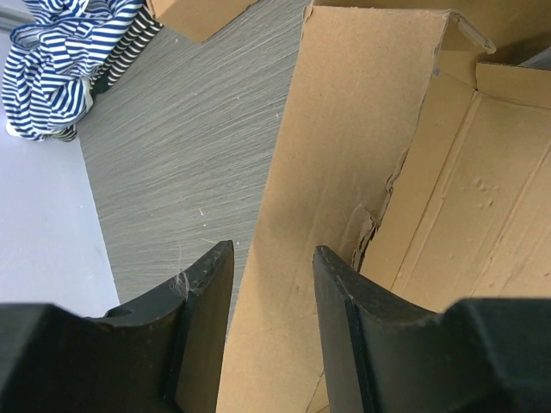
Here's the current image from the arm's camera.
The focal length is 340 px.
> Are my finger tips less than 70 cm off from the cardboard @ x=198, y=19? Answer in JSON.
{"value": true}
> Can you confirm the cloth @ x=58, y=52 lies to the right of the end effector? Answer in JSON.
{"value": false}
> Relative to the hand, does the paper box @ x=402, y=129 fall on the left or right? Answer in JSON.
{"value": "right"}
> Tell me how far into the scene the paper box @ x=402, y=129 sits, measured from the camera. In cm, please. Answer in JSON.
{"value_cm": 12}
